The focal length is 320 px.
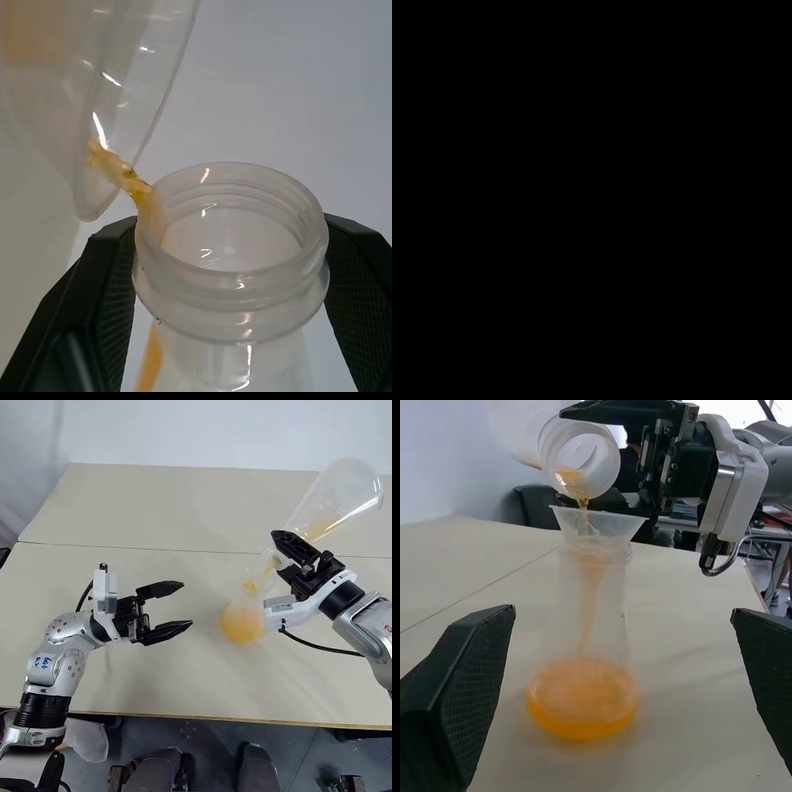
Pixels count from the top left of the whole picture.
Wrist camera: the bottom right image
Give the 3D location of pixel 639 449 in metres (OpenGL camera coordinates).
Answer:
(0.028, 0.092, -0.202)

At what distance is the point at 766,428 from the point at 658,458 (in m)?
0.114

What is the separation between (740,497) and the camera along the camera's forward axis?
0.181 metres

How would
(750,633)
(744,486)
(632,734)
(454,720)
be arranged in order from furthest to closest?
1. (632,734)
2. (744,486)
3. (750,633)
4. (454,720)

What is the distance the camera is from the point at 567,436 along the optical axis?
0.595ft

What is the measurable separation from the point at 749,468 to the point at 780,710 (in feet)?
0.478

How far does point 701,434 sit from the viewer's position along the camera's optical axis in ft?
0.637

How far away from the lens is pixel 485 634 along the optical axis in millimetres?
78

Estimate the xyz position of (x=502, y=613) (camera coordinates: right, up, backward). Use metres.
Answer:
(-0.027, -0.005, -0.092)

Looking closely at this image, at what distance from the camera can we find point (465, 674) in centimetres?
6.7

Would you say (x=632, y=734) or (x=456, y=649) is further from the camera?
(x=632, y=734)

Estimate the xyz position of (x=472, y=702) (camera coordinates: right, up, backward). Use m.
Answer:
(-0.027, -0.023, -0.069)

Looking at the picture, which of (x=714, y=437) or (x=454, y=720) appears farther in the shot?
(x=714, y=437)

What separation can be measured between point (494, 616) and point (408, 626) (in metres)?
0.328

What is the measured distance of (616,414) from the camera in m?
0.190

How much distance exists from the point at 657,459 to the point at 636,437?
0.86 inches

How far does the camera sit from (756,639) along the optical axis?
8.6cm

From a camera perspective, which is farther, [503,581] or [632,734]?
[503,581]

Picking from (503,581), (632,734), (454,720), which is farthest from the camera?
(503,581)

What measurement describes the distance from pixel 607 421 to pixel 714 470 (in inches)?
2.75

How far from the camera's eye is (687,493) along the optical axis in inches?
7.79

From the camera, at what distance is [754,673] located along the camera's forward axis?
8.7 cm
